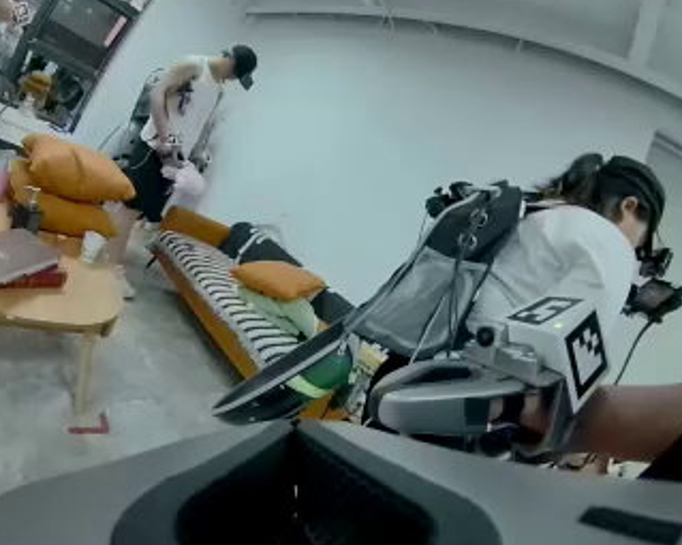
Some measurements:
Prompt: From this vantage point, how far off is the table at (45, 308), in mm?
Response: 599 mm or so.

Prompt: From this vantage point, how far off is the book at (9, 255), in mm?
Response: 535 mm or so.

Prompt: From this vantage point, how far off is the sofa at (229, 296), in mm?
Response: 1653 mm or so.

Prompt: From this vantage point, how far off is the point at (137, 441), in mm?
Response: 935 mm or so.

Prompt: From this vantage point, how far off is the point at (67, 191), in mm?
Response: 843 mm or so.

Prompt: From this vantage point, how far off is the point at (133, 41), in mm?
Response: 2476 mm or so.

